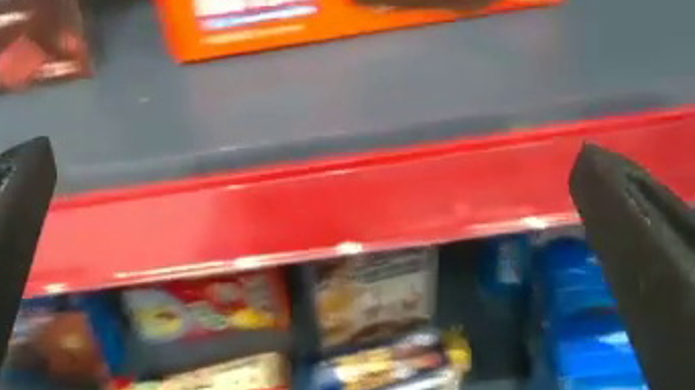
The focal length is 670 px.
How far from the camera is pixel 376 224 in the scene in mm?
267

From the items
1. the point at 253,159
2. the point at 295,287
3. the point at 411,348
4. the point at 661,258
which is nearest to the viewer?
the point at 661,258

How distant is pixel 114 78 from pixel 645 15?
9.30 inches

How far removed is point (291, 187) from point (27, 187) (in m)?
0.157

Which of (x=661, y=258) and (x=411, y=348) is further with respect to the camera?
(x=411, y=348)

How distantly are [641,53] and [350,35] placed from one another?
0.394ft

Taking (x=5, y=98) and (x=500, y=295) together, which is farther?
(x=500, y=295)

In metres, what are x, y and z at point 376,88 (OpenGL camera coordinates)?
(0.011, 0.045, -0.282)

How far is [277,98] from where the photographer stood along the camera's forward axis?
0.280 metres

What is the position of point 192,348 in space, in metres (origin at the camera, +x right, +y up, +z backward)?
(-0.144, -0.140, -0.609)

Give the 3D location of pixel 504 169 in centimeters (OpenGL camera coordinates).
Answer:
(5.9, 1.0, -26.6)

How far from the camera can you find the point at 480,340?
0.636 meters

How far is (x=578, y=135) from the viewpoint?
0.268 meters

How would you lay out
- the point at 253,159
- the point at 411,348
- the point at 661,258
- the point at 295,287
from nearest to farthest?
1. the point at 661,258
2. the point at 253,159
3. the point at 411,348
4. the point at 295,287

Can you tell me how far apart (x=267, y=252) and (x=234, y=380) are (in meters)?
0.295

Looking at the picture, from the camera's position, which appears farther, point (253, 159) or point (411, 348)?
point (411, 348)

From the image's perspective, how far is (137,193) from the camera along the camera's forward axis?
0.818ft

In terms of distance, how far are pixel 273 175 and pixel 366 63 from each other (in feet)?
0.238

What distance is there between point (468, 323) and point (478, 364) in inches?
1.60

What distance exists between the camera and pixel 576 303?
0.549 meters

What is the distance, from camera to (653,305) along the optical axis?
4.06 inches

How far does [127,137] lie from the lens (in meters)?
0.267

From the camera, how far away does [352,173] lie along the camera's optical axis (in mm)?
258
